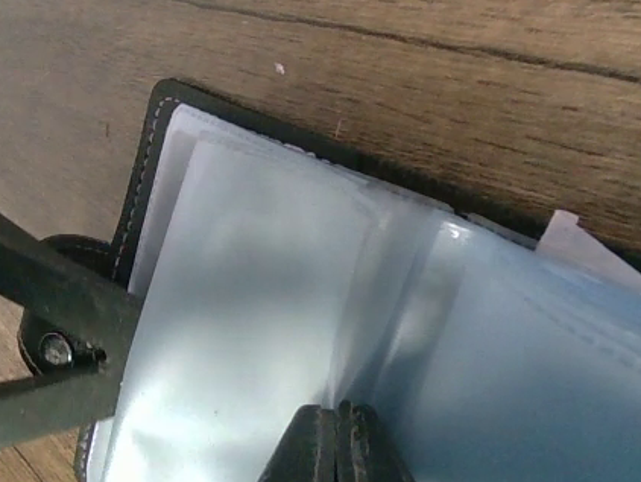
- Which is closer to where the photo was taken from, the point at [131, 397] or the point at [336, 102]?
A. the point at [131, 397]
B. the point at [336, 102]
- B
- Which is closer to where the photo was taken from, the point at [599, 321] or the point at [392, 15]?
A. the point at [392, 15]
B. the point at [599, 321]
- B
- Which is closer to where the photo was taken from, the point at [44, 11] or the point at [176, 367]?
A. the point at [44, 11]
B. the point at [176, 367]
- B
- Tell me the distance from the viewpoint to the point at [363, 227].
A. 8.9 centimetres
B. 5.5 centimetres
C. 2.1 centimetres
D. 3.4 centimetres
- A
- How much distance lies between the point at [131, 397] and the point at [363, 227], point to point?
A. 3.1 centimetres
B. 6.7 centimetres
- B
